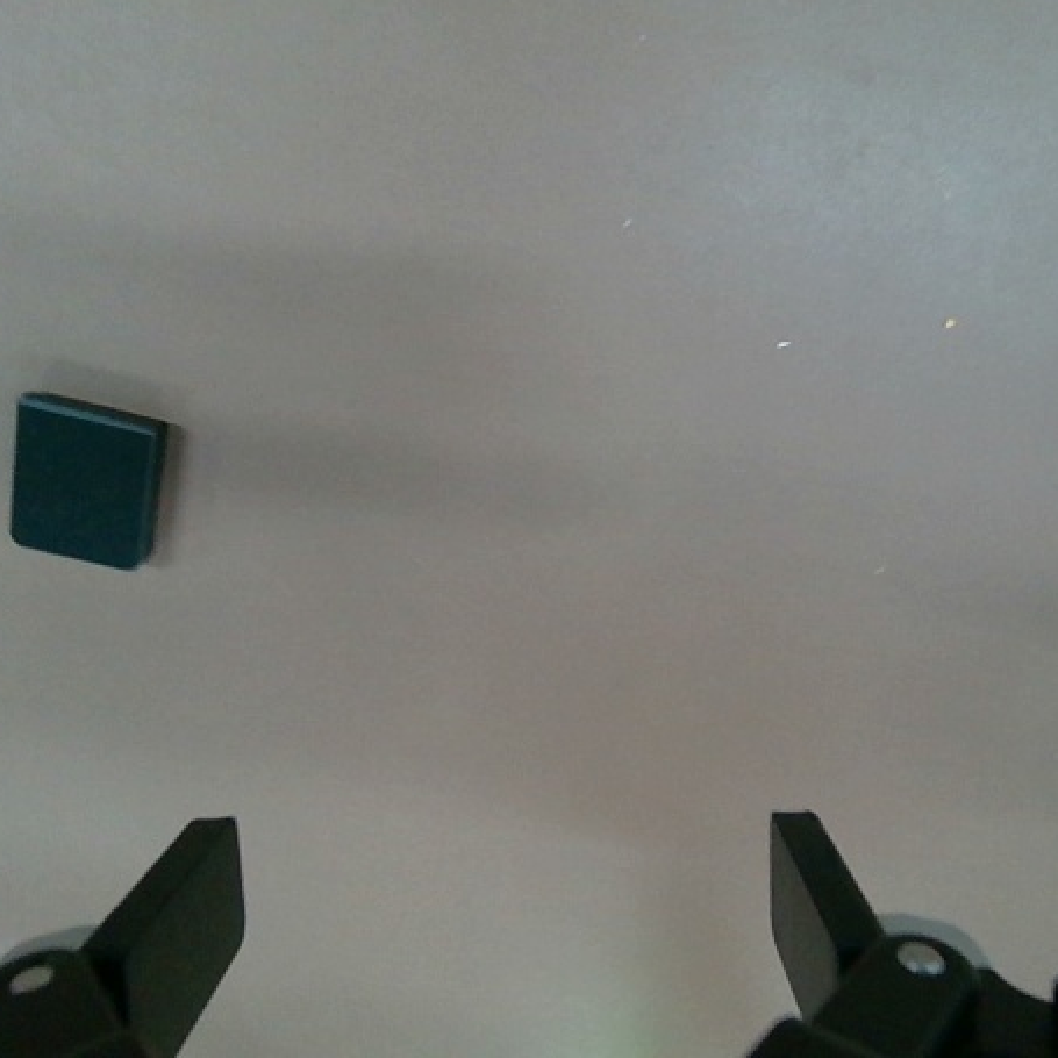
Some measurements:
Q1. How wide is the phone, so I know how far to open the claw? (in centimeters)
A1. 7.5 cm

